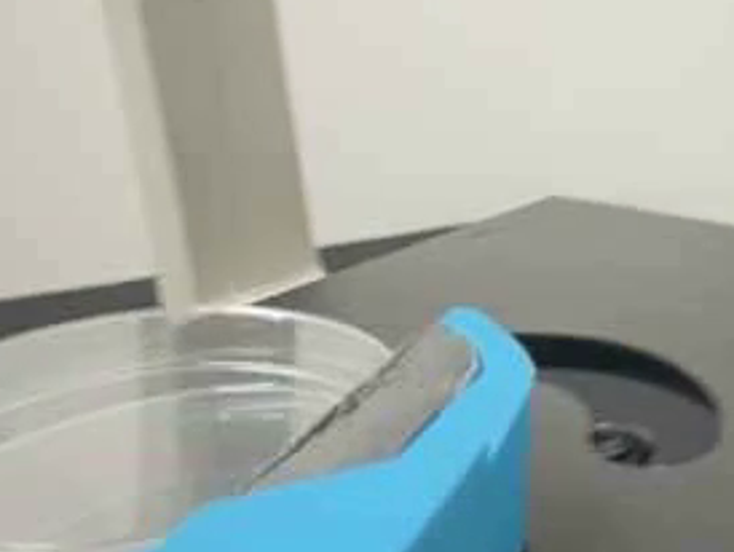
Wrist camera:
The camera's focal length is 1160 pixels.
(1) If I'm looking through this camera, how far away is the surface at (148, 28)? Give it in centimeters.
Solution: 29.1 centimeters.
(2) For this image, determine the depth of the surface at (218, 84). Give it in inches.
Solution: 11.9 inches.
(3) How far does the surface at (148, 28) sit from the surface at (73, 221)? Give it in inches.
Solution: 23.3 inches.
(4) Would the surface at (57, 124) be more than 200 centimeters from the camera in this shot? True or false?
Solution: False.
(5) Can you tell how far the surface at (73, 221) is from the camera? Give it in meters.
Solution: 0.864 meters.
